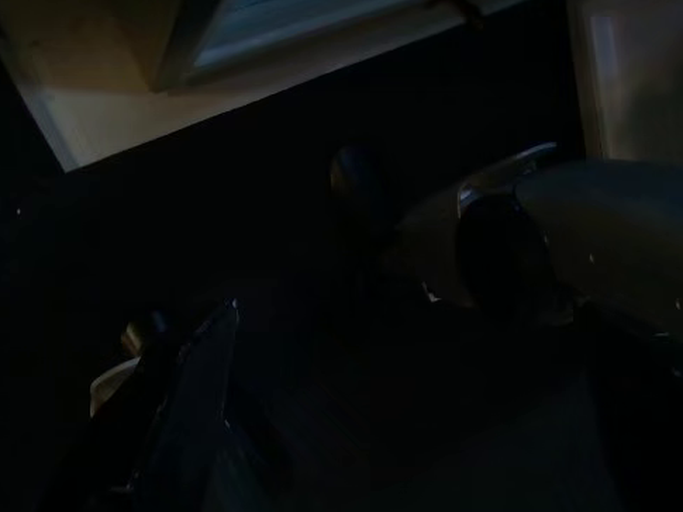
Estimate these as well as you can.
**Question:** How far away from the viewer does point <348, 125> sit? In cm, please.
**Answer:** ~64.8 cm

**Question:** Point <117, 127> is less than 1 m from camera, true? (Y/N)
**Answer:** Y

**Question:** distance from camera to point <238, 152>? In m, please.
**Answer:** ~0.611 m

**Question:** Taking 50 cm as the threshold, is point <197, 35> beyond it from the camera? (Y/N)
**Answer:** N

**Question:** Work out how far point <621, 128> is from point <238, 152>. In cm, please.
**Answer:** ~46.4 cm

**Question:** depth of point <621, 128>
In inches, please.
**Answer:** ~27.1 in

